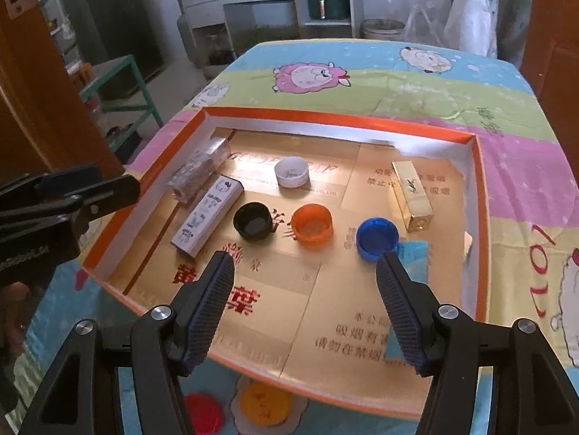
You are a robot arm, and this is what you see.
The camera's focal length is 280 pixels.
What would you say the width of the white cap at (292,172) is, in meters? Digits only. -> 0.030
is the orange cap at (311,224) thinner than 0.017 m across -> no
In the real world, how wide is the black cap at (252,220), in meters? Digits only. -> 0.030
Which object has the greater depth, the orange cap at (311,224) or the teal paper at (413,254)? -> orange cap
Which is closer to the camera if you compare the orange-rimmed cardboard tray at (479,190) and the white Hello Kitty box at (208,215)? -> orange-rimmed cardboard tray
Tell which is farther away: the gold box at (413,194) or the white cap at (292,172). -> white cap
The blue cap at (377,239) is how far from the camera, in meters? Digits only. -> 0.191
